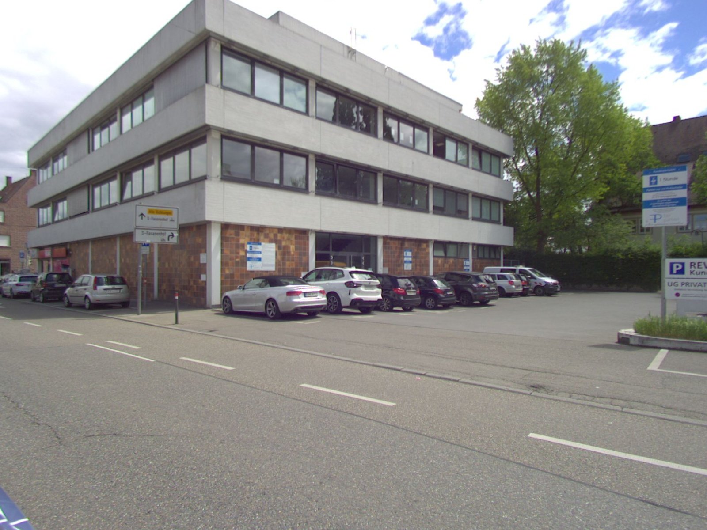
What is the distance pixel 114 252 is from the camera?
25020 mm

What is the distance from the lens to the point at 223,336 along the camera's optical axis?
10.6 meters

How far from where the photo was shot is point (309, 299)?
13667 mm

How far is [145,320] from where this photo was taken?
14.2 metres

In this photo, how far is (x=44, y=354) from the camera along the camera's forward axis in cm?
777

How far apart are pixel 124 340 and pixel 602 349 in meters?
10.1

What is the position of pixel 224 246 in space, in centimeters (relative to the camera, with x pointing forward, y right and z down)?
(1789, -532, -75)

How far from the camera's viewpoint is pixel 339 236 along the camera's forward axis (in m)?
24.5

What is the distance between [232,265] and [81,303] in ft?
21.1

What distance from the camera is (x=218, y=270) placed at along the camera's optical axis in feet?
58.0

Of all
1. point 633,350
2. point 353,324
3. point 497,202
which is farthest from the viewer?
point 497,202

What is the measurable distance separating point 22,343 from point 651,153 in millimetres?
61112

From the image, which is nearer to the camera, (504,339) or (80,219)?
(504,339)

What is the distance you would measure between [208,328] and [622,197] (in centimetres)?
4943

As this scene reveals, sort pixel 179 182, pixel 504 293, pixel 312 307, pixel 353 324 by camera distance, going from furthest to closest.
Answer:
pixel 504 293, pixel 179 182, pixel 312 307, pixel 353 324

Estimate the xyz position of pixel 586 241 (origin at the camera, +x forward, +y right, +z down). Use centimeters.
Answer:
(3842, 1972, -197)

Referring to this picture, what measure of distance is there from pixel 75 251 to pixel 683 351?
33984 mm

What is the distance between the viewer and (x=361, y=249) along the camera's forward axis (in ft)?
98.2

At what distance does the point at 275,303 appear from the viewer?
13.6 m

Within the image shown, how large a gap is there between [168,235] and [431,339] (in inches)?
417

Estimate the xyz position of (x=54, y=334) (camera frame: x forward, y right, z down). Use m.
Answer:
(10.80, -7.56, 1.70)

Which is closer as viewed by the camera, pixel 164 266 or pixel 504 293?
pixel 164 266
